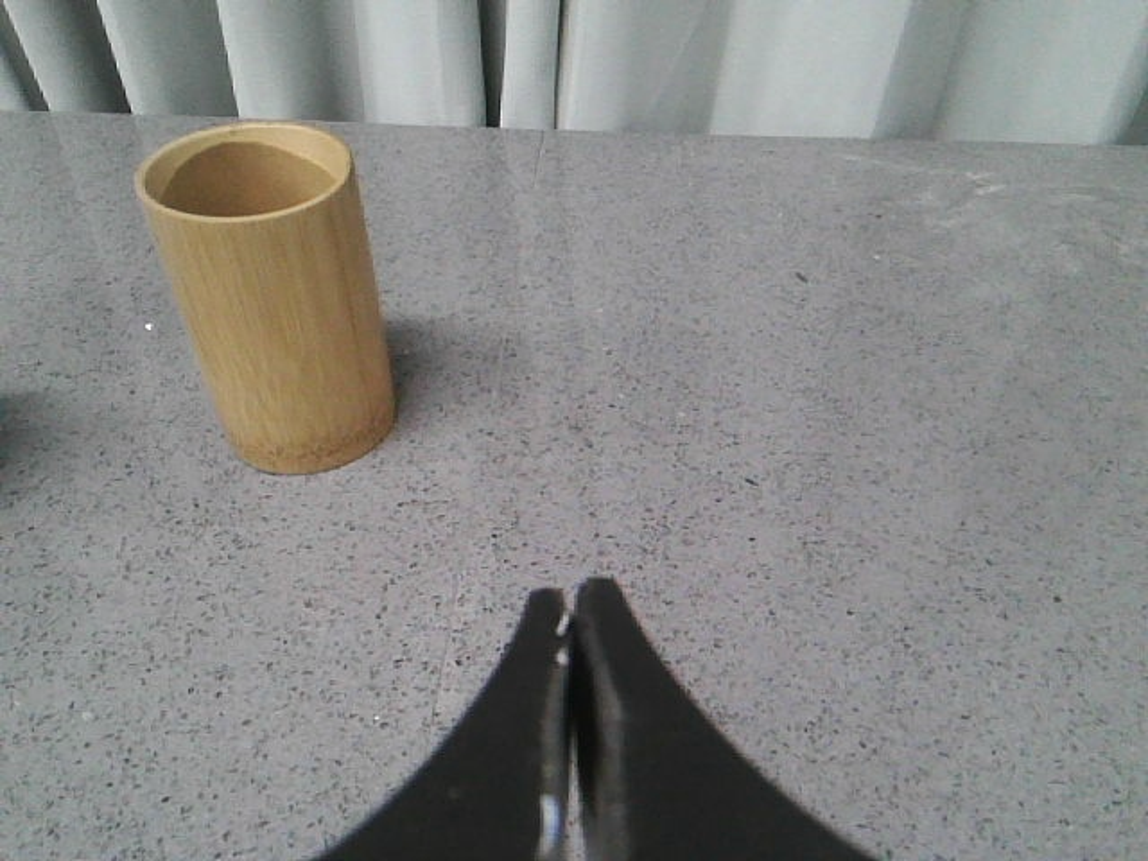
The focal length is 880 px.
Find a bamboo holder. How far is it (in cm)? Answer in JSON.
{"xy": [264, 223], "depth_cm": 30.5}
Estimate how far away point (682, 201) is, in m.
0.581
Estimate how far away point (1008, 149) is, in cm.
63.7
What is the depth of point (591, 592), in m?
0.110
